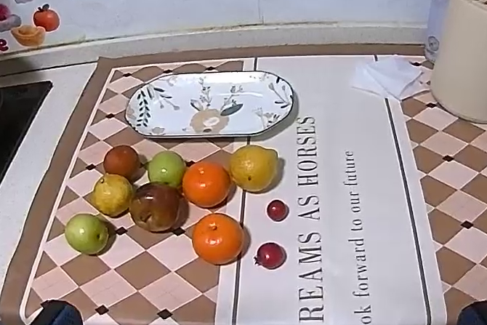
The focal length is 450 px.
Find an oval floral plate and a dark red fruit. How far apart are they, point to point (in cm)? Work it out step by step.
Oval floral plate: at (192, 103), depth ≈ 75.6 cm
Dark red fruit: at (270, 254), depth ≈ 54.0 cm
Difference in the image plane ≈ 25.5 cm
Depth difference = 75.6 − 54.0 = 21.6 cm
Distance = √(difference in the image plane² + depth difference²) = √(25.5² + 21.6²) = 33.4 cm
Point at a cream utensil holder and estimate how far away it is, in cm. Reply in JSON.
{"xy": [483, 54], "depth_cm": 60.1}
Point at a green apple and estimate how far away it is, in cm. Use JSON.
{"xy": [88, 234], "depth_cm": 55.4}
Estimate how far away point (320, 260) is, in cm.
54.9
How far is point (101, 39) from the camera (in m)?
0.86
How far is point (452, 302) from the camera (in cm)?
49.5
